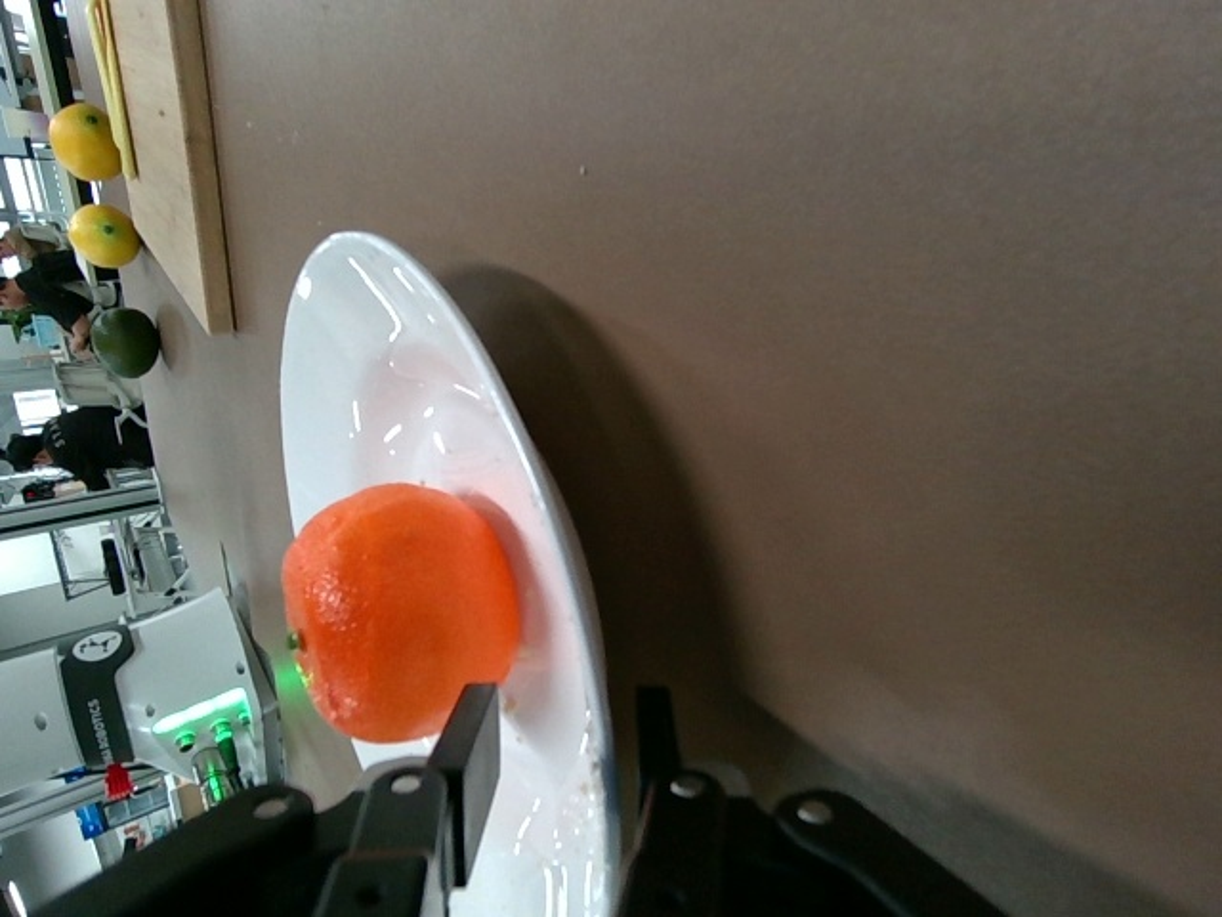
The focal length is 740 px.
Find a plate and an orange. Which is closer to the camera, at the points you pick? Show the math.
Plate: at (392, 390), depth ≈ 24.2 cm
Orange: at (401, 593), depth ≈ 18.5 cm
Compare the depths: 18.5 < 24.2
Closer to the camera: orange
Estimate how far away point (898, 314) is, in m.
0.11
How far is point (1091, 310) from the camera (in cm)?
8.9
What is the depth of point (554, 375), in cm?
18.9
